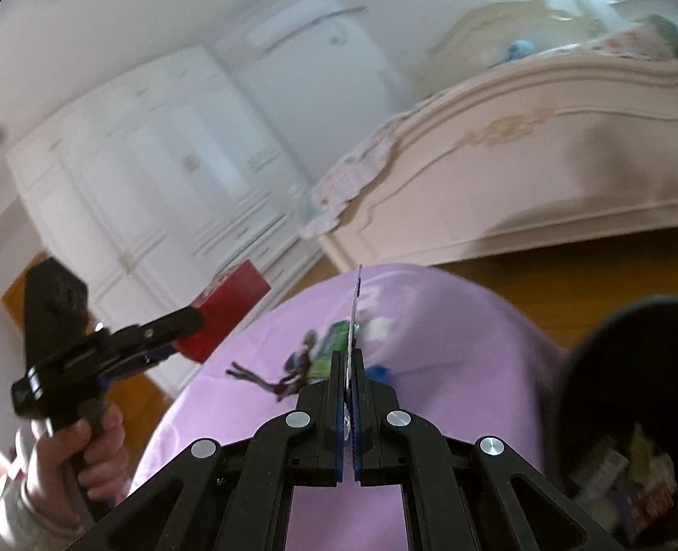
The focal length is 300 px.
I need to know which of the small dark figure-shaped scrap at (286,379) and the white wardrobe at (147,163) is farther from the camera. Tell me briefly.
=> It would be the white wardrobe.
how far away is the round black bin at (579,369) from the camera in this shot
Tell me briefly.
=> 0.23 m, roughly.
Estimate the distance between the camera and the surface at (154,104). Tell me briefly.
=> 1.89 m or so.
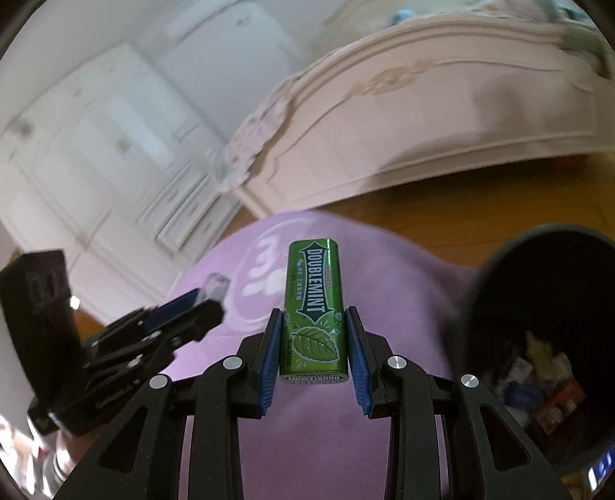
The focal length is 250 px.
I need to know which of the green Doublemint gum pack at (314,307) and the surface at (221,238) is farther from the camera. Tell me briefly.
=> It would be the surface at (221,238).
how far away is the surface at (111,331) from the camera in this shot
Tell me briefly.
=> 0.14 m, roughly.
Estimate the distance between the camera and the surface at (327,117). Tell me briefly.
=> 0.80 m or so.
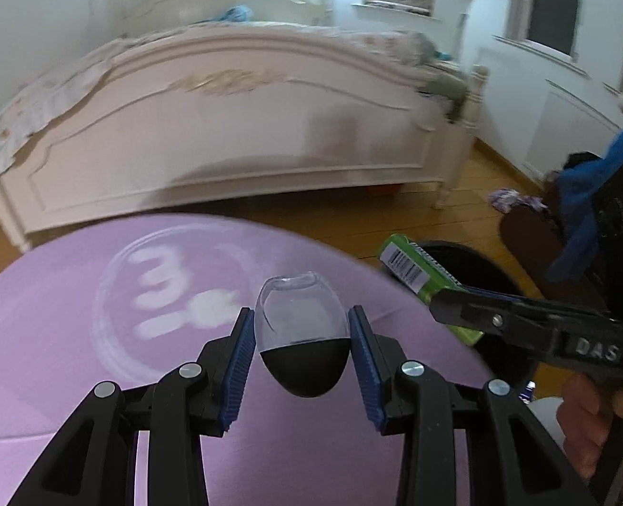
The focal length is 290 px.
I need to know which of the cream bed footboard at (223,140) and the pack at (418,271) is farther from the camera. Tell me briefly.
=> It would be the cream bed footboard.
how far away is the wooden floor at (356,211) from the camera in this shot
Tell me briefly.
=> 1.21 m, roughly.
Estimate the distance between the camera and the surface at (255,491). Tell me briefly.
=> 0.12 m or so.
